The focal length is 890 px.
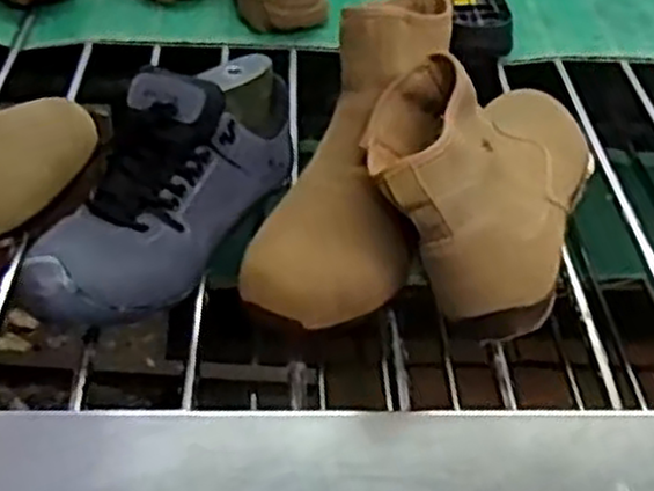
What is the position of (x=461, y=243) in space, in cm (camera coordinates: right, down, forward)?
(8.5, -0.1, 56.7)

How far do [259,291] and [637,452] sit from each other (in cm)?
24.3

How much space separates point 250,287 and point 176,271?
67 mm

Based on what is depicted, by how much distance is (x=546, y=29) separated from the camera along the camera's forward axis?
3.144 ft

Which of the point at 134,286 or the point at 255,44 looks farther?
the point at 255,44

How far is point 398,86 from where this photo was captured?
61.6 centimetres

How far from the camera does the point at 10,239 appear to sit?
25.64 inches

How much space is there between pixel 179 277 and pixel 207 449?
137 millimetres

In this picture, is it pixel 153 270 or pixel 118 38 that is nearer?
pixel 153 270

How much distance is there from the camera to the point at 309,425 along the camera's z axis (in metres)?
0.532

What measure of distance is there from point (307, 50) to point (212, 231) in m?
0.328

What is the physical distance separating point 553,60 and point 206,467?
598 millimetres

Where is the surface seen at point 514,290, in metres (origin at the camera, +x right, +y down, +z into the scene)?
(0.121, 0.029, 0.582)

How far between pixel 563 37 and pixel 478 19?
0.098m

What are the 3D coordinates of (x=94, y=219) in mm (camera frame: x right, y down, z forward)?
(-156, -18, 596)

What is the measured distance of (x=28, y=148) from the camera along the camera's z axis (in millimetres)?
655

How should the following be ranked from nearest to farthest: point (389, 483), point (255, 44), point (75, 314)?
1. point (389, 483)
2. point (75, 314)
3. point (255, 44)

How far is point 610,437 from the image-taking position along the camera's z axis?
533 millimetres

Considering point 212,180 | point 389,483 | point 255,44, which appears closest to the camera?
point 389,483

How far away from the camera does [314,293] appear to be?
57.8 cm

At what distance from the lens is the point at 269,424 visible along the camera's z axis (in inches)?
20.92

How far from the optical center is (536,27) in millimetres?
962

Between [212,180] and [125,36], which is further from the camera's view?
[125,36]
